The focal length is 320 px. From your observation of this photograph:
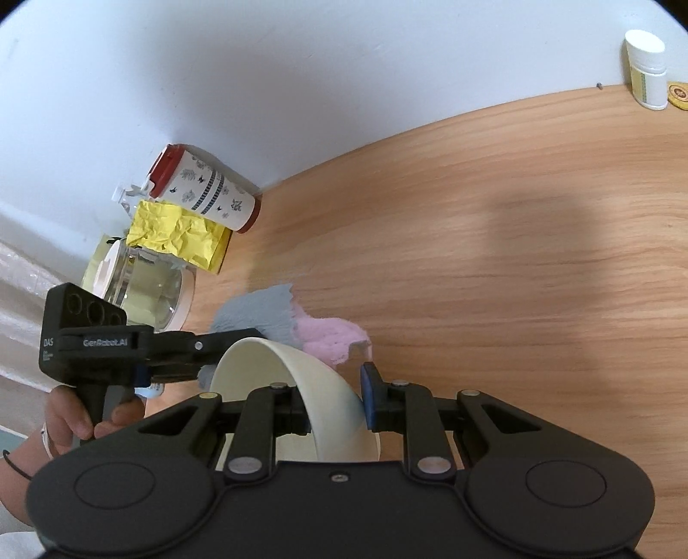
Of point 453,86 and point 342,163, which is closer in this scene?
point 453,86

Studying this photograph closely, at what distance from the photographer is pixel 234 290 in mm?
486

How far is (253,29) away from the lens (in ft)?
0.737

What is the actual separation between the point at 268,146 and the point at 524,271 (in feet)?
1.202

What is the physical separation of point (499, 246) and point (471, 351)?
87 millimetres

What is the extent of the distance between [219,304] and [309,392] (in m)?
0.450

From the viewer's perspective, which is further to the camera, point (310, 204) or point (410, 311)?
point (310, 204)

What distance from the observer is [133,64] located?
0.250 metres

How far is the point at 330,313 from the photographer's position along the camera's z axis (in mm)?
337

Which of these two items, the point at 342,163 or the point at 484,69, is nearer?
the point at 484,69

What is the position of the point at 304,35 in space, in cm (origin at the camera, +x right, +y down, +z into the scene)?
(-3.6, -25.7, 23.2)

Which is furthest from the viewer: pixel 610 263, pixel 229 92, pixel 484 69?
pixel 229 92

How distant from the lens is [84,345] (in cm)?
15.2

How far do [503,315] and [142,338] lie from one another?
0.797ft

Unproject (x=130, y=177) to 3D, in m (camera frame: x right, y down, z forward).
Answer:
(-0.414, -0.245, 0.503)

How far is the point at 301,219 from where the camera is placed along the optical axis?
0.422 m

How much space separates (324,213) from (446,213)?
0.167m

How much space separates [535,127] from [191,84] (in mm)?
383

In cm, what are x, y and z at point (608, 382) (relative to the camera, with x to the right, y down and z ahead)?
(17.6, 5.3, 15.4)

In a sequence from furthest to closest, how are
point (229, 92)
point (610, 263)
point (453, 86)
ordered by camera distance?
point (229, 92), point (453, 86), point (610, 263)

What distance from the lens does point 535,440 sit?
0.198 ft

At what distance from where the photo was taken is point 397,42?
227 mm

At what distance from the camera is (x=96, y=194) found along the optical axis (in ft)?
1.860
